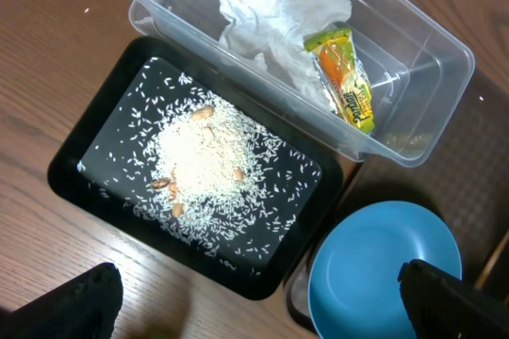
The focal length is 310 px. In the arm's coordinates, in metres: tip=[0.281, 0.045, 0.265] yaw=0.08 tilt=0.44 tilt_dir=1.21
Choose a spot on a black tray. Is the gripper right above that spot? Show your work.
Black tray: at (74, 187)
Going straight down, the gripper lands at: (211, 185)
Gap right in the picture ≈ -0.148 m
Gap up in the picture ≈ -0.002 m
Picture right, in the arm's axes = (cos(yaw), sin(yaw)) = (cos(0.08), sin(0.08)) = (0.997, 0.080)
Picture up, in the arm's axes = (-sin(yaw), cos(yaw)) = (-0.080, 0.997)
Move = gap right × picture right + gap up × picture up = -0.148 × (0.997, 0.080) + (-0.002) × (-0.080, 0.997) = (-0.147, -0.014) m
New position = tip + move = (0.281, 0.045) + (-0.147, -0.014) = (0.134, 0.031) m
Distance to move = √((-0.147)² + (-0.014)²) = 0.148 m
Lined up (within 0.02 m)? 0.148 ≥ 0.02, so no
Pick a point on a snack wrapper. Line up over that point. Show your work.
Snack wrapper: at (338, 65)
Going straight down, the gripper lands at: (211, 185)
Gap right in the picture ≈ 0.137 m
Gap up in the picture ≈ 0.136 m
Picture right, in the arm's axes = (cos(yaw), sin(yaw)) = (cos(0.08), sin(0.08)) = (0.997, 0.080)
Picture up, in the arm's axes = (-sin(yaw), cos(yaw)) = (-0.080, 0.997)
Move = gap right × picture right + gap up × picture up = 0.137 × (0.997, 0.080) + 0.136 × (-0.080, 0.997) = (0.126, 0.147) m
New position = tip + move = (0.281, 0.045) + (0.126, 0.147) = (0.407, 0.192) m
Distance to move = √(0.126² + 0.147²) = 0.194 m
Lined up before moving (within 0.02 m)? 0.194 ≥ 0.02, so no
